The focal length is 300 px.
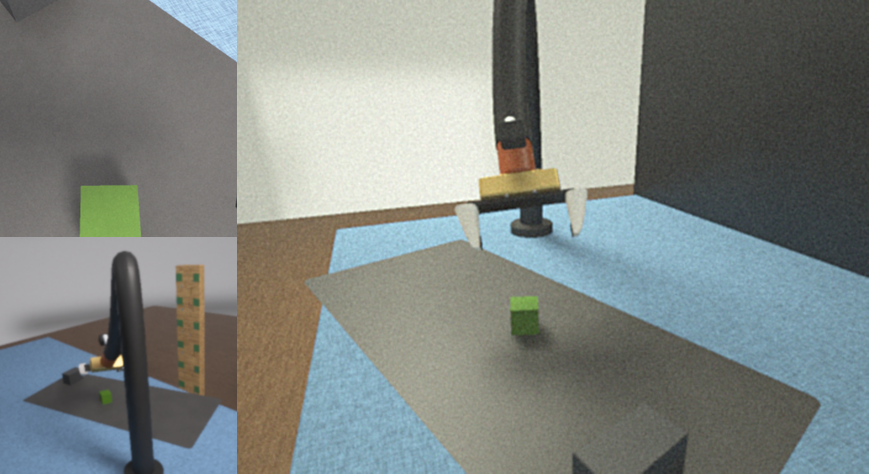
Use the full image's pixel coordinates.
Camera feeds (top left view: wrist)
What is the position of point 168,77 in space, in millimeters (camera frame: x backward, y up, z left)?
(-257, 34, -41)

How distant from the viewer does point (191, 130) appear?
9.26 inches

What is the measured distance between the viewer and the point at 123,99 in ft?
0.814

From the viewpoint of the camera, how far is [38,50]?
0.273 meters

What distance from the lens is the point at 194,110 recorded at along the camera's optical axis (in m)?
0.243

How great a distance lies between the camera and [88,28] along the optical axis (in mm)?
284

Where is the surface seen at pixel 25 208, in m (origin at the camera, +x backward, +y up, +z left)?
(-0.209, -0.062, 0.065)

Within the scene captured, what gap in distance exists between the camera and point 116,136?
0.233m

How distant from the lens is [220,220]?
20.7 cm

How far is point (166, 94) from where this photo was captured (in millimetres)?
250

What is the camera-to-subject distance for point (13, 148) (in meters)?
0.229

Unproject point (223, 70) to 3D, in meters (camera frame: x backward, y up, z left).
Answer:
(-0.259, 0.040, -0.085)
